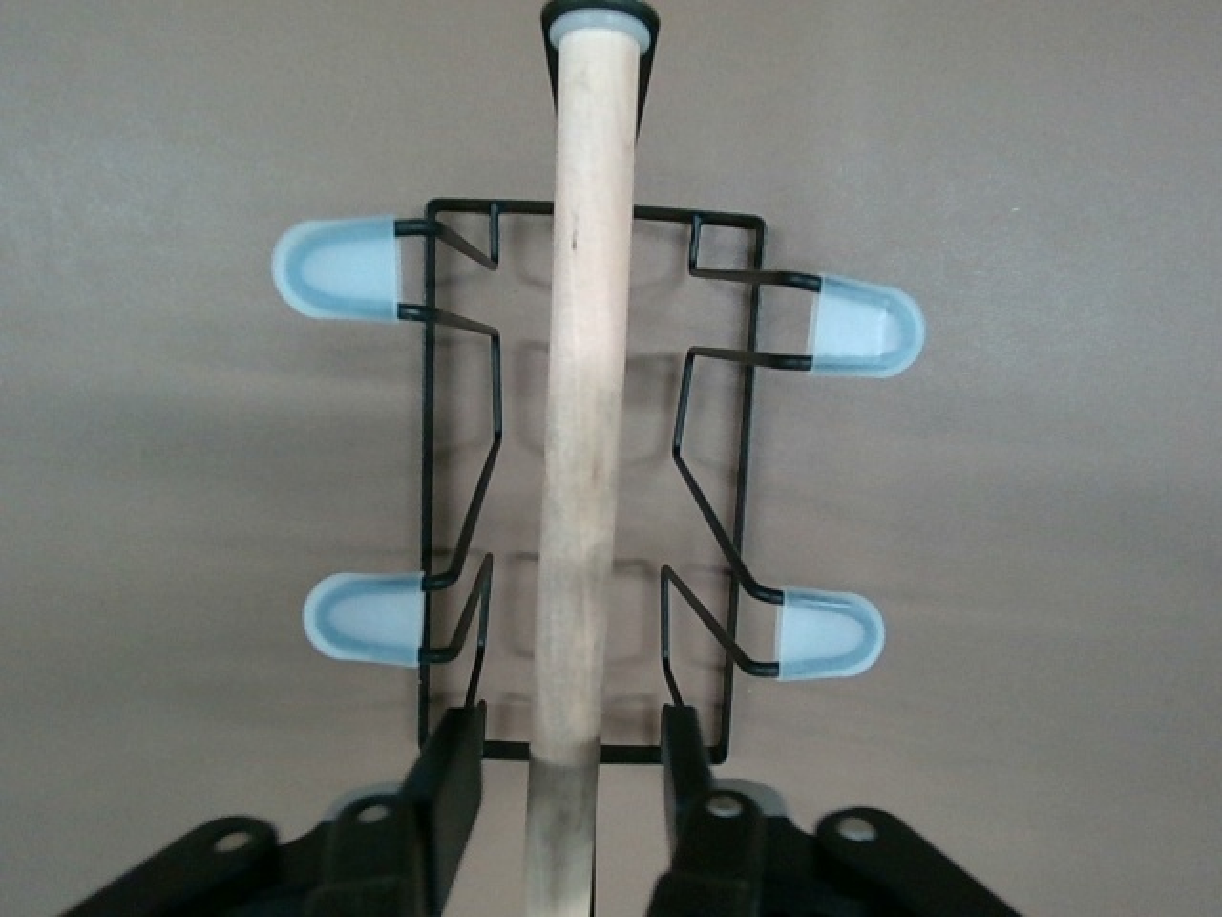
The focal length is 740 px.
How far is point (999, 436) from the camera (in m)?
0.307
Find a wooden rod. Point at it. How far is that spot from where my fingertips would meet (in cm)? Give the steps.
Where the fingertips would meet: at (570, 746), depth ≈ 16.4 cm
Wooden rod: at (600, 58), depth ≈ 12.1 cm
Ahead = object depth − fingertip depth = 12.1 − 16.4 = -4.3 cm
Right of the fingertips ≈ 0.8 cm
Down from the fingertips ≈ -12.9 cm
Straight-line distance = √(ahead² + right² + down²) = √((-4.3)² + 0.8² + (-12.9)²) = 13.6 cm
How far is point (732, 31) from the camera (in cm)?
28.2
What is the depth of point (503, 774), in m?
0.324
